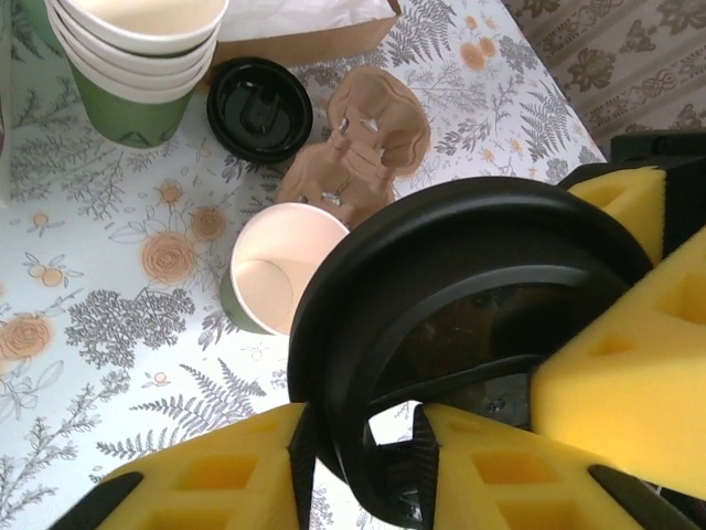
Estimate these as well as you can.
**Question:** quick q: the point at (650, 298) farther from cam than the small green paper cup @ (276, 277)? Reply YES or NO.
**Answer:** NO

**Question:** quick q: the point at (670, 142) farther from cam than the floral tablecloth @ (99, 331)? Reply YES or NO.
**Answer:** NO

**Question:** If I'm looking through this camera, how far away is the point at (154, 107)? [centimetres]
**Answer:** Approx. 27.0cm

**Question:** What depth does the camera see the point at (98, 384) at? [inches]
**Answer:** Approx. 11.7in

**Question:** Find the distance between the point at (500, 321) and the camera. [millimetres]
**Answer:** Approx. 88mm

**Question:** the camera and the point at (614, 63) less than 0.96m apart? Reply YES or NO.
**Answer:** YES

